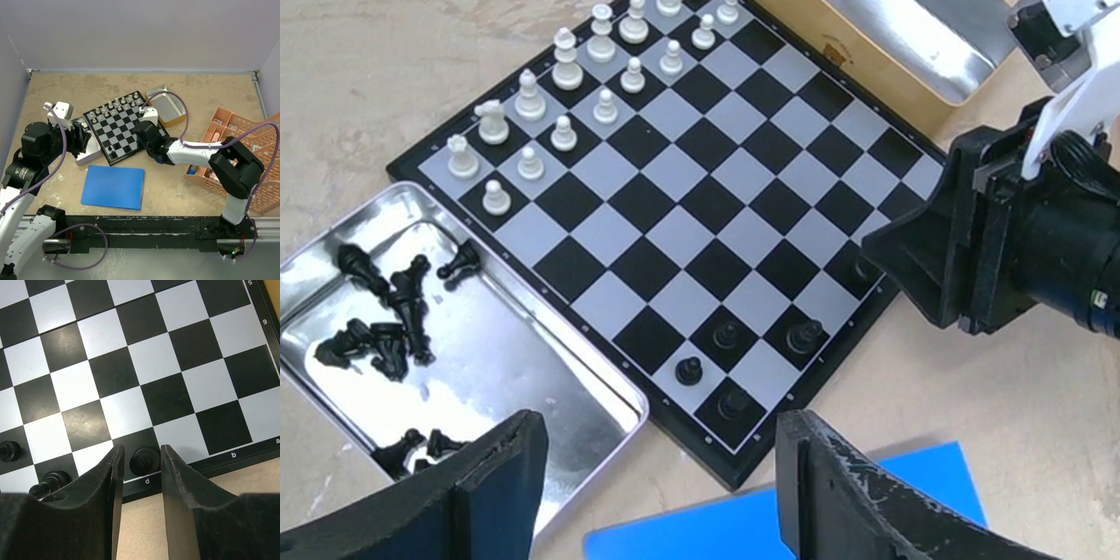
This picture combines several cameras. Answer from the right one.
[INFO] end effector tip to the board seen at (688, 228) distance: 28.0cm
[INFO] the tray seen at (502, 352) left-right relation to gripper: left
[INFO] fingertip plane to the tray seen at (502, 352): 16.1cm
